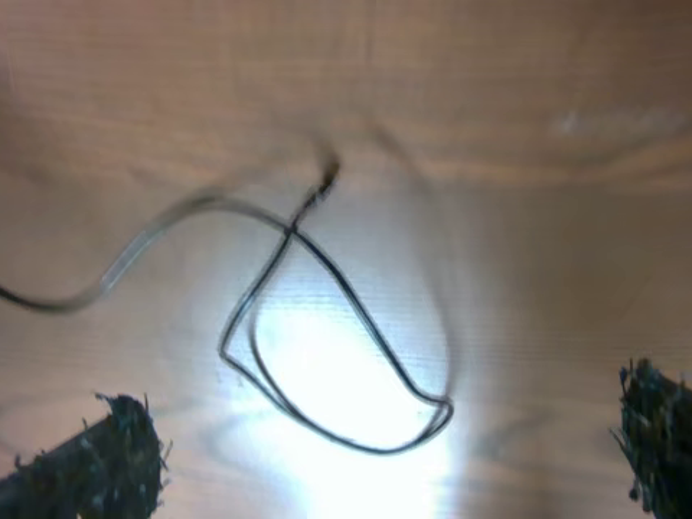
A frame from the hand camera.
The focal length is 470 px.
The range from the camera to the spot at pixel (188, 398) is 39.9 centimetres.
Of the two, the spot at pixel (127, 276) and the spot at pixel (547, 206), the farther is the spot at pixel (127, 276).
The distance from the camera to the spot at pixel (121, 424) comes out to 8.8 centimetres.
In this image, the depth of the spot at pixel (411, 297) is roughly 35.4 centimetres.
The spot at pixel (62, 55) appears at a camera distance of 34.3 centimetres.
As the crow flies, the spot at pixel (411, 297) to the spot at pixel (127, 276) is 22.4 centimetres.
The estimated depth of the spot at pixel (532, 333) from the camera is 34.9 centimetres.
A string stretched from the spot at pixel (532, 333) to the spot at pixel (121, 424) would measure 32.0 centimetres.
